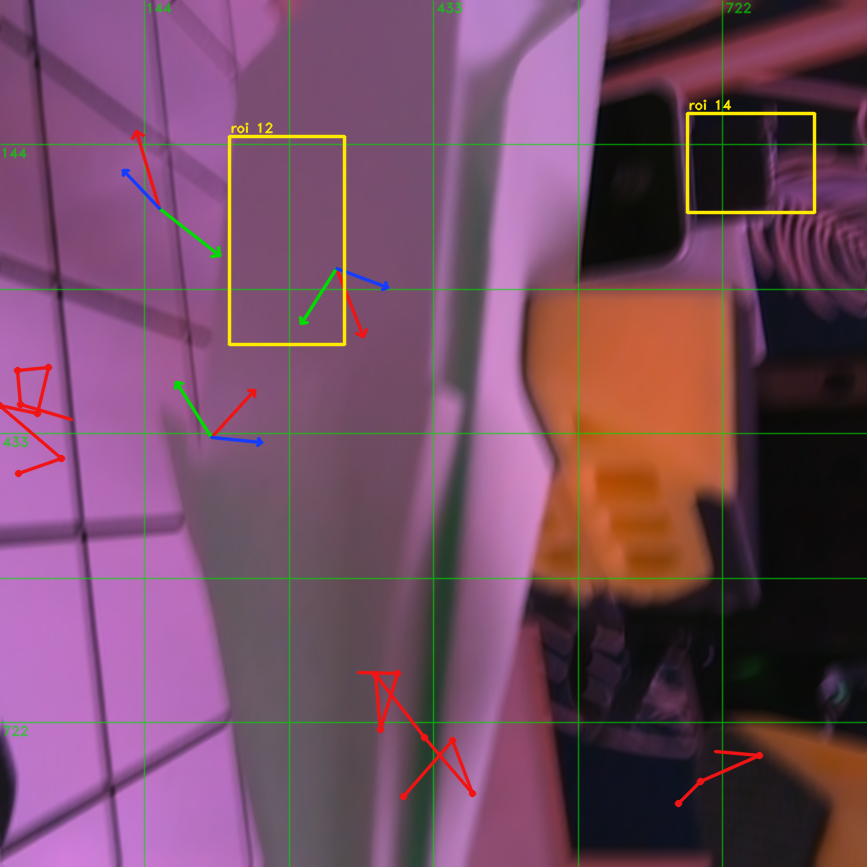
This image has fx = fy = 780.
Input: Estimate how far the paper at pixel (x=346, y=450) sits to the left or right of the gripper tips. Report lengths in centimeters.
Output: 0.1 cm left
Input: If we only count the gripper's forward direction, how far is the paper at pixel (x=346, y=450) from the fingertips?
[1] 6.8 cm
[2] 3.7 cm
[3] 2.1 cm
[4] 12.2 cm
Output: [3]
